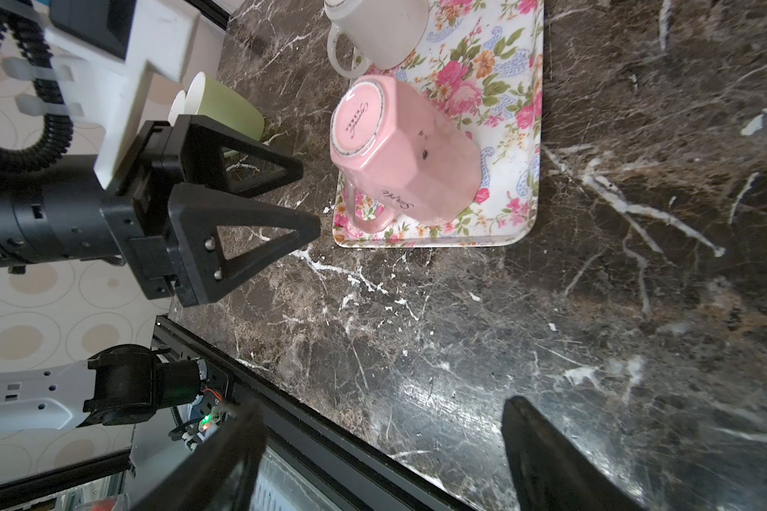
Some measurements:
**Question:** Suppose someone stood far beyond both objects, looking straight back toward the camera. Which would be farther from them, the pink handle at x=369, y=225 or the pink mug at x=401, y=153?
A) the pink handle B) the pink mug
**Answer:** B

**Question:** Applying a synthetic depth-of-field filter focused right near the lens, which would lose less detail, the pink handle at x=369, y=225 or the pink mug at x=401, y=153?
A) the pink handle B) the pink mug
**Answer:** B

